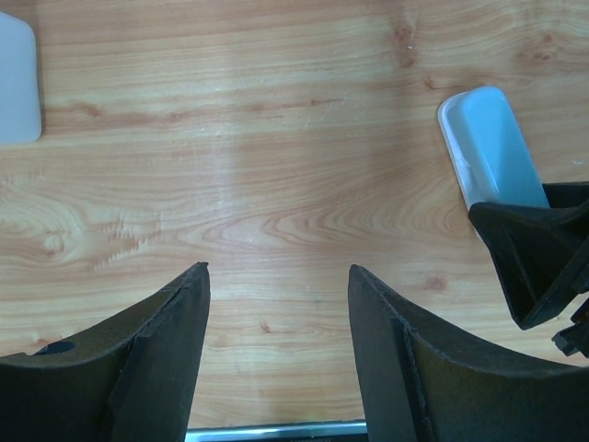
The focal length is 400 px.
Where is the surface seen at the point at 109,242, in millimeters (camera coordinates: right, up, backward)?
(-134, -16, -284)

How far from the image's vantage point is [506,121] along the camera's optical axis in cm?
23.2

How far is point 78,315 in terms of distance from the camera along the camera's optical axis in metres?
0.297

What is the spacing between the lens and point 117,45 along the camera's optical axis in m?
0.253

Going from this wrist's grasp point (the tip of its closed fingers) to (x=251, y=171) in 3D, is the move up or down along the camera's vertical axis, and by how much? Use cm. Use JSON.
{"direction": "up", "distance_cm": 5.3}

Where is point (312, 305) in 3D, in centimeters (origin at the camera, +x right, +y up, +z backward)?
(1.3, -6.3, -29.9)

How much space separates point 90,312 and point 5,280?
68 mm

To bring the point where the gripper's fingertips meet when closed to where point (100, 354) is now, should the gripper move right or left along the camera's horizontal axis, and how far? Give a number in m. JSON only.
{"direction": "left", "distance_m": 0.026}

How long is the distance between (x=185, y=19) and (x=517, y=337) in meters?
0.331

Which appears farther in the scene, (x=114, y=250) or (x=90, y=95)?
(x=114, y=250)

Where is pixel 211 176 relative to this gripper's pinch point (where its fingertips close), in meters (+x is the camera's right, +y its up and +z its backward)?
(-0.051, 0.050, -0.126)

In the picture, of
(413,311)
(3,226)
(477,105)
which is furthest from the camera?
(3,226)

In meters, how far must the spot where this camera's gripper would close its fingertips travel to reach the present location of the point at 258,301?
0.156

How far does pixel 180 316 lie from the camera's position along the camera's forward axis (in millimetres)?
101

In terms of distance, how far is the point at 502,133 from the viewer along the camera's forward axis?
0.761ft

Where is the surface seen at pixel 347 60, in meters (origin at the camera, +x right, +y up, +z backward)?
(0.034, 0.104, -0.258)

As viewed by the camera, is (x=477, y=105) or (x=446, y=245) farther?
(x=446, y=245)

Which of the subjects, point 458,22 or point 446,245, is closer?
point 458,22

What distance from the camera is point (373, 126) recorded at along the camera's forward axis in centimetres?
26.9

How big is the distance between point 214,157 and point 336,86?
3.70 inches

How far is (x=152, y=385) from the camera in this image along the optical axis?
3.15 inches

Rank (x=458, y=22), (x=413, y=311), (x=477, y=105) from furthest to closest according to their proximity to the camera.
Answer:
1. (x=458, y=22)
2. (x=477, y=105)
3. (x=413, y=311)

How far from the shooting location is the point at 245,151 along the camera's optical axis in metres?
0.271

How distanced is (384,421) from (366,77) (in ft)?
0.718

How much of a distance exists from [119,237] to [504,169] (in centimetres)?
25.7

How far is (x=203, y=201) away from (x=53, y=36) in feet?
0.467

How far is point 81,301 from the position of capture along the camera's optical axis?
295mm
